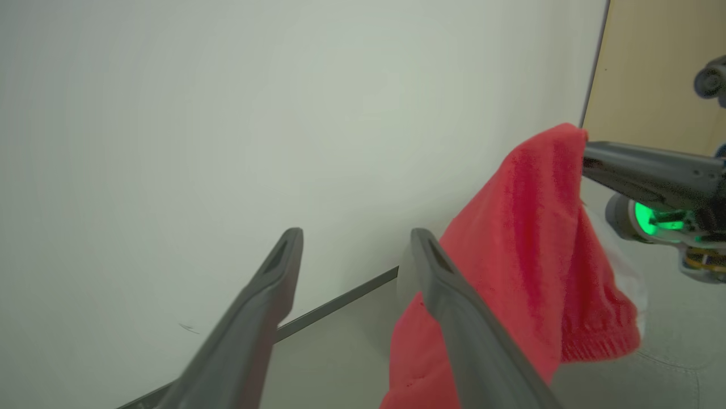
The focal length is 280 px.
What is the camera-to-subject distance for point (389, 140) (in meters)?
0.855

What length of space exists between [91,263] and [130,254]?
0.066 metres

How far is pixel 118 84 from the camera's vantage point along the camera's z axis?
46.0cm

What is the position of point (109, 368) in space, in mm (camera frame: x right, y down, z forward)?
(-558, 334, 568)

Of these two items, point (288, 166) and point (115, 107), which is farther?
point (288, 166)

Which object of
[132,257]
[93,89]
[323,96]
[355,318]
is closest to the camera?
[93,89]

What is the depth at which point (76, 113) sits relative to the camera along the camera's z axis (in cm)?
43.9

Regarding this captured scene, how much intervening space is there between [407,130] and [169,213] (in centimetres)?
68.4

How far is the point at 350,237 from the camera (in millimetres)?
881

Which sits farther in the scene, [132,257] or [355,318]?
[355,318]

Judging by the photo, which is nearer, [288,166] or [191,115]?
[191,115]

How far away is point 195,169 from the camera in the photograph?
57.6 cm

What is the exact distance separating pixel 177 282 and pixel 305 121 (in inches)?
18.91

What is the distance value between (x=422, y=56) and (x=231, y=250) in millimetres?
765

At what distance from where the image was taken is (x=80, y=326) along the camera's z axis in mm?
519

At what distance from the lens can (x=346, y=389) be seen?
71.2 cm

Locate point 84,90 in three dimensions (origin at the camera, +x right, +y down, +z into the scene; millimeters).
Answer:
(-471, -210, 435)

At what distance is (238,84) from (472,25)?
783 mm

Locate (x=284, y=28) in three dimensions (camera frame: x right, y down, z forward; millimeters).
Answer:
(-172, -403, 583)

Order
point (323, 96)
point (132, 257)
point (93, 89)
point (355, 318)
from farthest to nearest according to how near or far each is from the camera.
point (355, 318) → point (323, 96) → point (132, 257) → point (93, 89)

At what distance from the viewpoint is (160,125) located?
51.8cm

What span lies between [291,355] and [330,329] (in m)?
0.150

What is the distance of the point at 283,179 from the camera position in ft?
2.291
